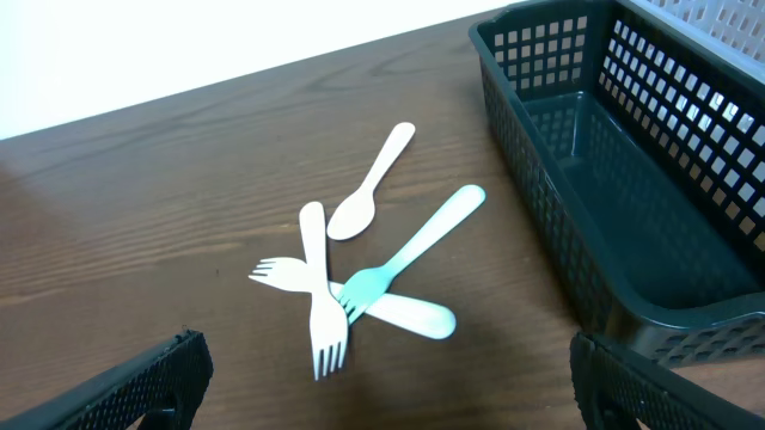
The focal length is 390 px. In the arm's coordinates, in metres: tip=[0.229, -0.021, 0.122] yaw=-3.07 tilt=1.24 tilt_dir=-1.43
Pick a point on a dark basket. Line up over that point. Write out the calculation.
Dark basket: at (625, 112)
Where the gripper would land: below the picture
Offset right in the picture ≈ 0.183 m
Offset up in the picture ≈ 0.247 m
Picture right, in the arm's axes = (cos(yaw), sin(yaw)) = (cos(-3.07), sin(-3.07)) = (-0.997, -0.072)
Picture up, in the arm's axes = (-sin(yaw), cos(yaw)) = (0.072, -0.997)
Move = offset right × picture right + offset up × picture up = 0.183 × (-0.997, -0.072) + 0.247 × (0.072, -0.997) = (-0.165, -0.259) m
New position = tip + move = (0.229, -0.021) + (-0.165, -0.259) = (0.064, -0.280) m
Length of the move = √((-0.165)² + (-0.259)²) = 0.307 m
Lined up before the move (within 0.02 m)? 0.307 ≥ 0.02, so no
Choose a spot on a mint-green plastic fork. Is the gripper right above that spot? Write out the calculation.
Mint-green plastic fork: at (367, 284)
Where the gripper would land: below the picture
Offset right in the picture ≈ -0.033 m
Offset up in the picture ≈ 0.107 m
Picture right, in the arm's axes = (cos(yaw), sin(yaw)) = (cos(-3.07), sin(-3.07)) = (-0.997, -0.072)
Picture up, in the arm's axes = (-sin(yaw), cos(yaw)) = (0.072, -0.997)
Move = offset right × picture right + offset up × picture up = -0.033 × (-0.997, -0.072) + 0.107 × (0.072, -0.997) = (0.041, -0.104) m
New position = tip + move = (0.229, -0.021) + (0.041, -0.104) = (0.270, -0.125) m
Length of the move = √(0.041² + (-0.104)²) = 0.112 m
Lined up (within 0.02 m)? 0.112 ≥ 0.02, so no
